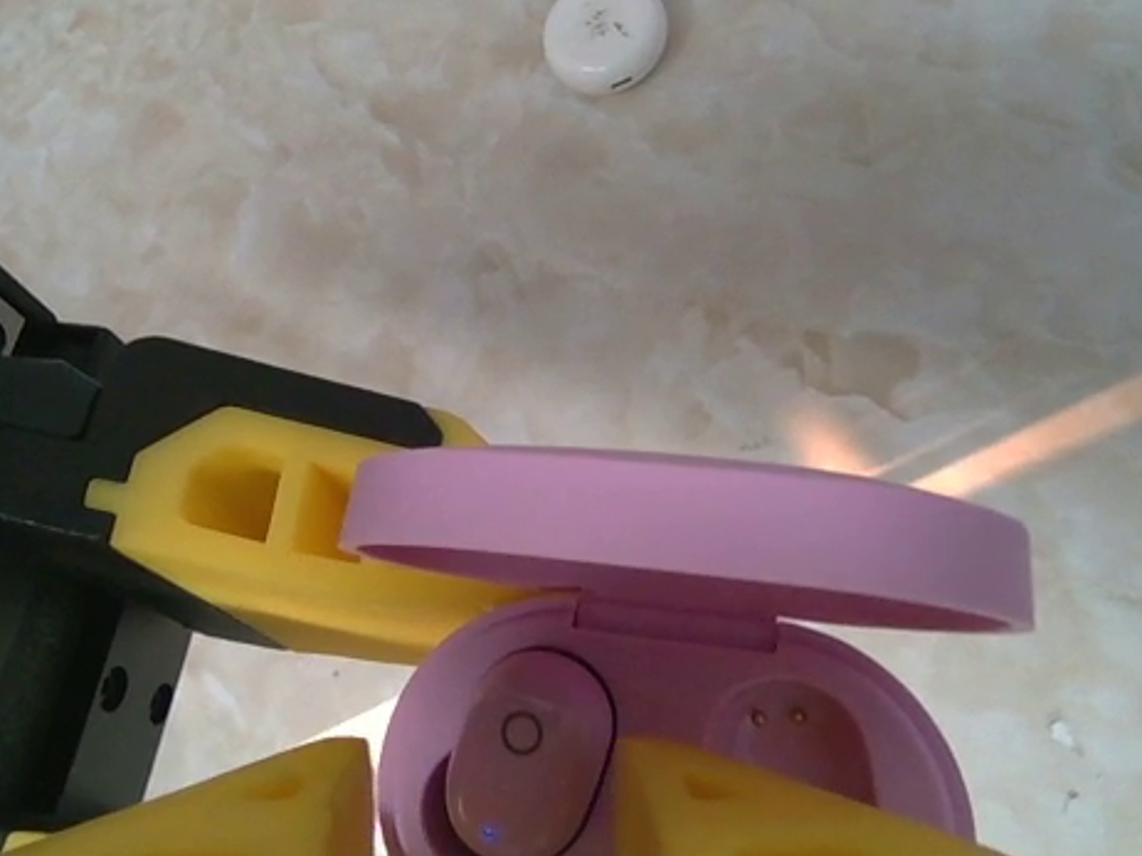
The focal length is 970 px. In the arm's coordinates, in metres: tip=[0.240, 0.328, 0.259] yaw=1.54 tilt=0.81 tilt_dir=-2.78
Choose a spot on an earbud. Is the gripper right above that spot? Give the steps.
Earbud: at (529, 758)
Spot straight below the gripper: (511, 780)
Offset right in the picture ≈ 0.001 m
Offset up in the picture ≈ 0.002 m
Picture right, in the arm's axes = (cos(yaw), sin(yaw)) = (cos(1.54), sin(1.54)) = (0.031, 1.000)
Picture up, in the arm's axes = (-sin(yaw), cos(yaw)) = (-1.000, 0.031)
Move = offset right × picture right + offset up × picture up = 0.001 × (0.031, 1.000) + 0.002 × (-1.000, 0.031) = (-0.002, 0.001) m
New position = tip + move = (0.240, 0.328) + (-0.002, 0.001) = (0.238, 0.329) m
Distance to move = √((-0.002)² + 0.001²) = 0.002 m
Lined up (within 0.02 m)? 0.002 < 0.02, so yes
